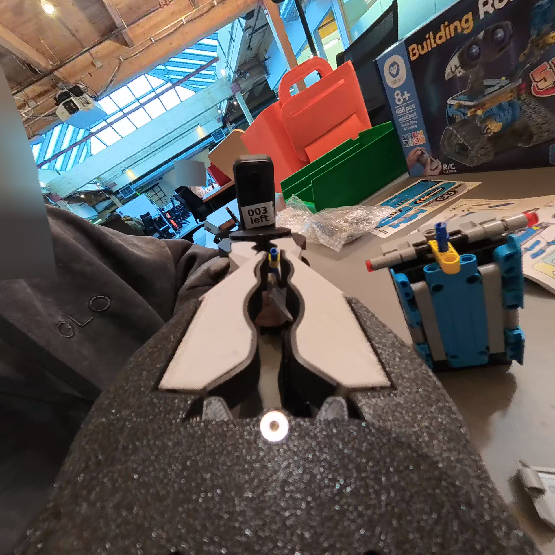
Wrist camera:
Of the spot at pixel (259, 14) and the spot at pixel (92, 337), which is a longer way from the camera?
=> spot at pixel (259, 14)
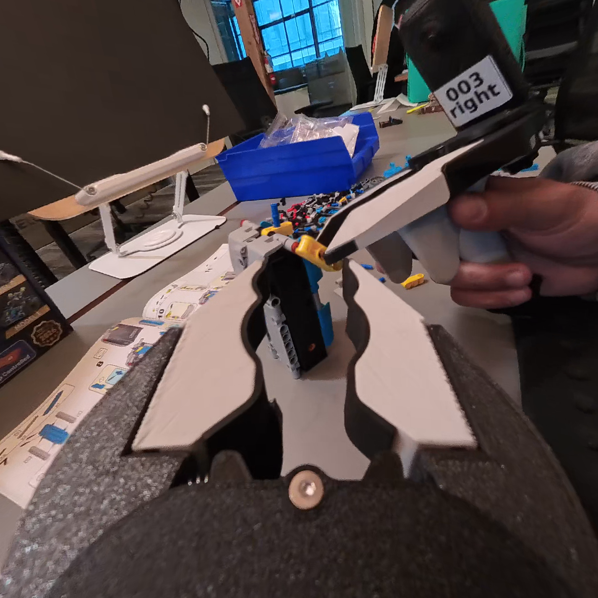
Of the spot at pixel (61, 412) and the spot at pixel (595, 243), which is a longer way from the camera?
=> spot at pixel (61, 412)
